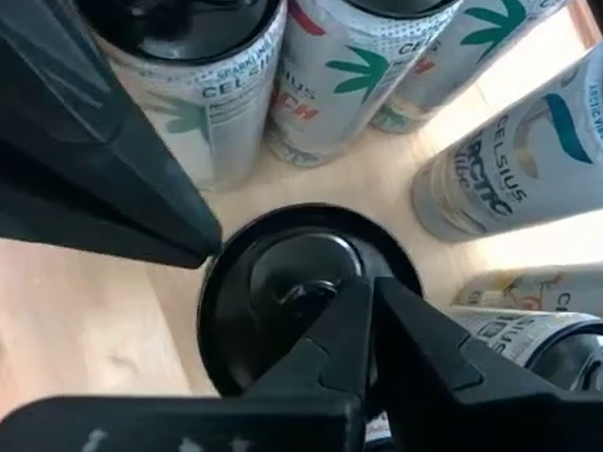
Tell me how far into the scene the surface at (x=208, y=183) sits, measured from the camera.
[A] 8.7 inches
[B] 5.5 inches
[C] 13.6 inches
A
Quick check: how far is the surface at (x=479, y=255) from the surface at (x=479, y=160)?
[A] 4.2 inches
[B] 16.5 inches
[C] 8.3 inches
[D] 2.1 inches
A
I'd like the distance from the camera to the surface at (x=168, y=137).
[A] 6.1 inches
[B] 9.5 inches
A
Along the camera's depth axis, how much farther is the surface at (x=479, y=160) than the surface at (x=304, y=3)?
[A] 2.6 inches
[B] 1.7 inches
A
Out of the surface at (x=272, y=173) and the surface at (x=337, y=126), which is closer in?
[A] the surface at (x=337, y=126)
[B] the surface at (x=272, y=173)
A
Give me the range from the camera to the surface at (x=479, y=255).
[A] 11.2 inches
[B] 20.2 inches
A
